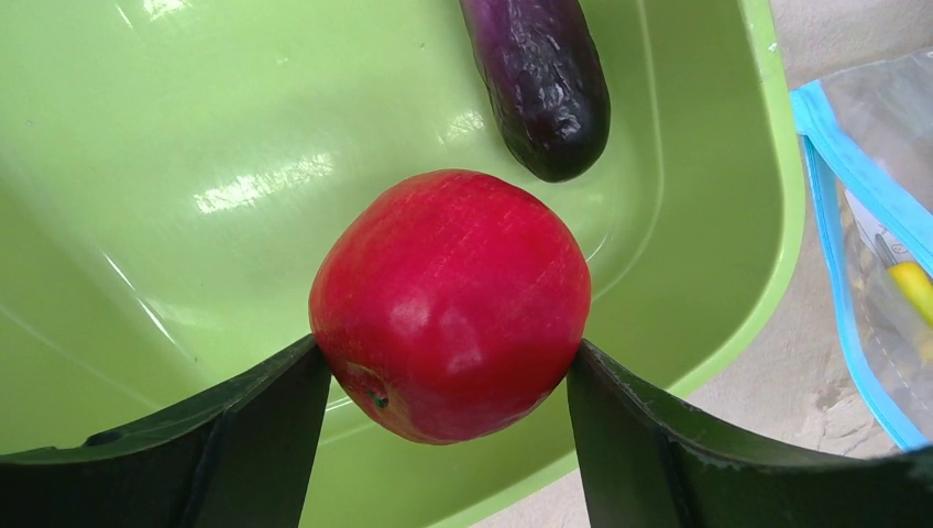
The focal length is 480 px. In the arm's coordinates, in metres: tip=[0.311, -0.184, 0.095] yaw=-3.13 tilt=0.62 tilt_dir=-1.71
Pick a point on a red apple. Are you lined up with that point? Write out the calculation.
Red apple: pixel (448, 303)
Going straight down, the gripper lands at: (449, 344)
Offset right in the picture: about -0.003 m
Offset up in the picture: about 0.025 m
Picture right, in the arm's axes = (cos(yaw), sin(yaw)) = (cos(-3.13), sin(-3.13)) = (-1.000, -0.012)
Picture up, in the arm's axes = (-sin(yaw), cos(yaw)) = (0.012, -1.000)
Move = offset right * picture right + offset up * picture up = -0.003 * (-1.000, -0.012) + 0.025 * (0.012, -1.000) = (0.003, -0.025) m
New position = tip + move = (0.311, -0.184) + (0.003, -0.025) = (0.314, -0.209) m
Distance to move = sqrt(0.003^2 + (-0.025)^2) = 0.025 m
Lined up (within 0.02 m)? 0.025 >= 0.02, so no
